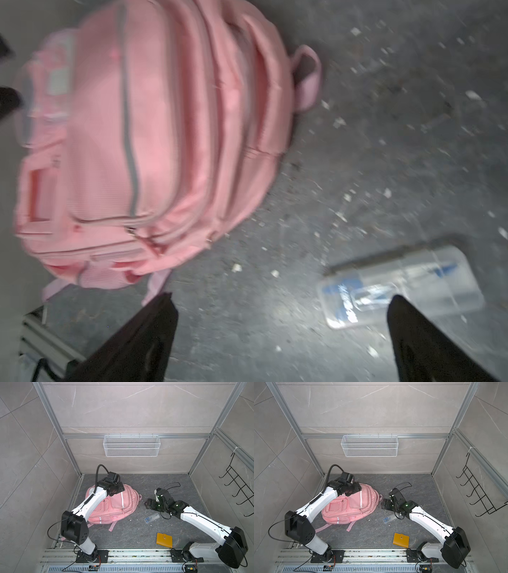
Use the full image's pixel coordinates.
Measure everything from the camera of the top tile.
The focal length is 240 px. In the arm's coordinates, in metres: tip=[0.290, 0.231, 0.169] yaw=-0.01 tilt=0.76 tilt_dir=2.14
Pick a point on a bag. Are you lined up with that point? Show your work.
Bag: pixel (160, 130)
Going straight down, the gripper lands at: (355, 245)
Gap right in the picture ≈ -0.135 m
Gap up in the picture ≈ 0.096 m
Picture right, in the arm's axes = (cos(yaw), sin(yaw)) = (cos(-0.01), sin(-0.01)) = (1.000, -0.010)
Picture up, in the arm's axes = (-sin(yaw), cos(yaw)) = (0.010, 1.000)
Move = gap right × picture right + gap up × picture up = -0.135 × (1.000, -0.010) + 0.096 × (0.010, 1.000) = (-0.134, 0.097) m
Target = tip + move = (0.290, 0.231) + (-0.134, 0.097) = (0.156, 0.328) m
Distance to move = √((-0.134)² + 0.097²) = 0.165 m
Lined up (within 0.02 m)? 0.165 ≥ 0.02, so no
